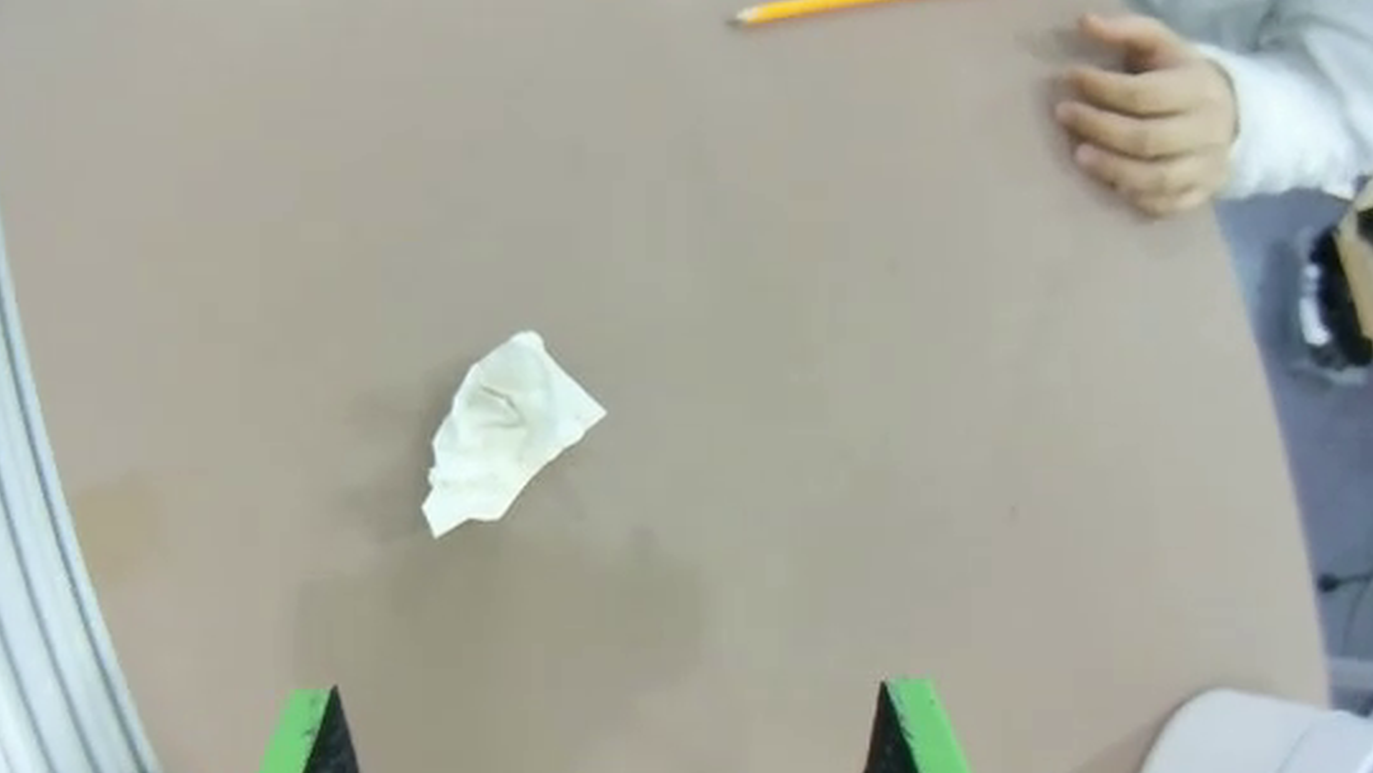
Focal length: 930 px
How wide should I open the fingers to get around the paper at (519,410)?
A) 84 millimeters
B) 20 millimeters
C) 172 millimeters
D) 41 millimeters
D
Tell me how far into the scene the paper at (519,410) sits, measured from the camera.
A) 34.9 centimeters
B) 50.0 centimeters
A
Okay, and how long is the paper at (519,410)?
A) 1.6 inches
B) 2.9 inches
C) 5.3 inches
B
